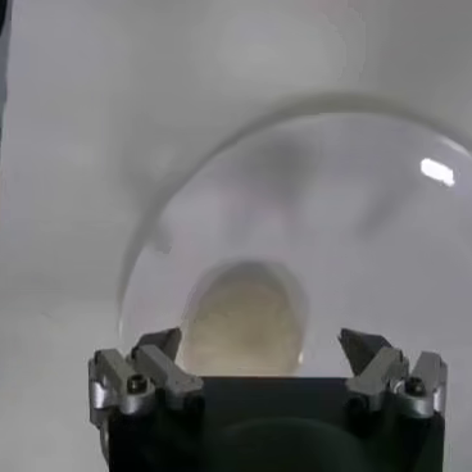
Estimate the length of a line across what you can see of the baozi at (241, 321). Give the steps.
True size ≈ 7.8 cm
Edges: (190, 321), (303, 321)
Apparent size = 303 - 190 = 113 px
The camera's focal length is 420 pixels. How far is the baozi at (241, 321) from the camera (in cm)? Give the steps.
Depth = focal length * true size / apparent size = 420 * 7.8 / 113 = 29.0 cm
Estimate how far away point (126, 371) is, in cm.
15.7
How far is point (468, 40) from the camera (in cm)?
29.7
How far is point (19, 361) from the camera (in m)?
0.280
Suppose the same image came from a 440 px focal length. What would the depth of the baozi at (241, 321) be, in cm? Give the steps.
Depth = focal length * true size / apparent size = 440 * 7.8 / 113 = 30.4 cm
